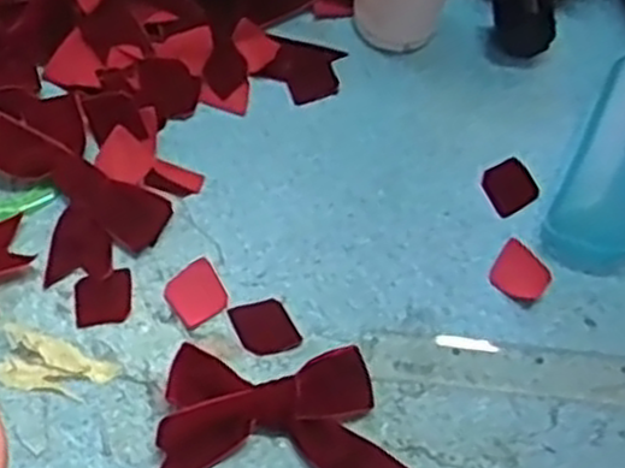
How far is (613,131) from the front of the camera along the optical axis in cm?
61.7

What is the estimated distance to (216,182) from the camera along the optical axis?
0.574m

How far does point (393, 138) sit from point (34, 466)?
31.4 centimetres

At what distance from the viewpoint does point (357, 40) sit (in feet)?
2.114

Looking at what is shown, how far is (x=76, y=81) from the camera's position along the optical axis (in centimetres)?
58.6

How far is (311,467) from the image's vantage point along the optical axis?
0.486m

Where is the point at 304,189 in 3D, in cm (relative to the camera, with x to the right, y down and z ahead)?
(-0.8, -2.7, 57.9)

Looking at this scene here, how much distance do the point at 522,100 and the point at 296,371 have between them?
272 mm

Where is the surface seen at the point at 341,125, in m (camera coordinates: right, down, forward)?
(0.017, -0.071, 0.614)

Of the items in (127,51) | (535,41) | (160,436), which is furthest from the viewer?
(535,41)

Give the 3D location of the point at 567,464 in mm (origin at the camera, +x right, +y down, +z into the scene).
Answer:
(142, 131, 515)

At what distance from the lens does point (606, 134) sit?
0.617 m

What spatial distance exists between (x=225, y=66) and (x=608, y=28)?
28.3 centimetres

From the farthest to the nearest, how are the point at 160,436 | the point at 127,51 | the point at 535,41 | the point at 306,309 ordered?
1. the point at 535,41
2. the point at 127,51
3. the point at 306,309
4. the point at 160,436

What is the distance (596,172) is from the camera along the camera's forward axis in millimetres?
601

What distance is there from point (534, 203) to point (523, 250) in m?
0.037

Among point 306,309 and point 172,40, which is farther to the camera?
point 172,40

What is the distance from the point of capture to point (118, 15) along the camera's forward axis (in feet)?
1.977

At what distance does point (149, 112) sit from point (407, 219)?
0.582 feet

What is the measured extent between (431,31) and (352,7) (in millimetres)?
58

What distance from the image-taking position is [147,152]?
568 millimetres

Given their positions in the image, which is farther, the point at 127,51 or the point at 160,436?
the point at 127,51

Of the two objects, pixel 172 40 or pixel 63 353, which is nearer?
pixel 63 353
